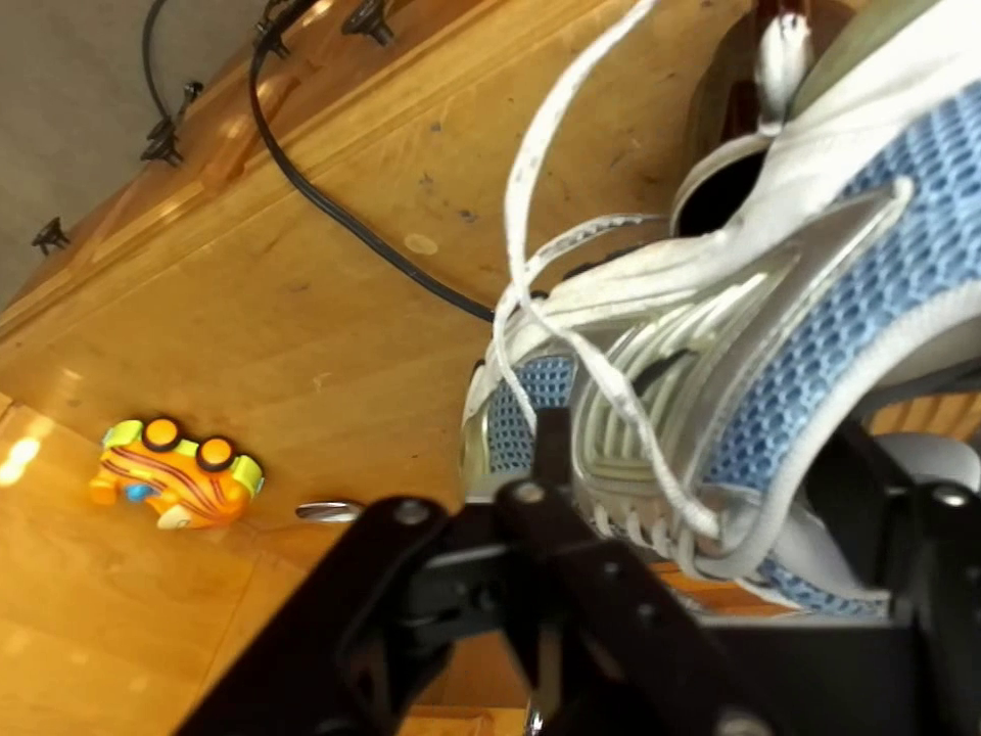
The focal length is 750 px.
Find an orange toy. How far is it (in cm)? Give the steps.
Pixel: (180, 476)
Endpoints: (159, 528), (191, 439)
Size in the image = √((191 - 159)² + (528 - 439)²) = 95 px
Physical size ≈ 7.6 cm
Depth = focal length × physical size / size in the image = 750 × 7.6 / 95 = 60.0 cm
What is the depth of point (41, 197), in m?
1.58
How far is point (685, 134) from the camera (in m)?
0.30
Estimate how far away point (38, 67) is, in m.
1.32
